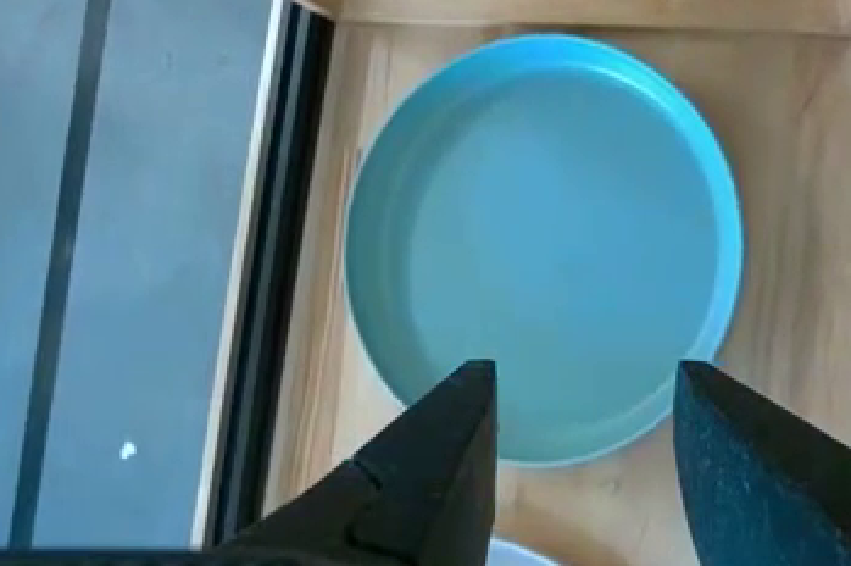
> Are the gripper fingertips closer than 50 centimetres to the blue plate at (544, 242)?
yes
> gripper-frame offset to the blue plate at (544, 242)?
left by 0.2 centimetres; down by 5.9 centimetres; forward by 24.4 centimetres
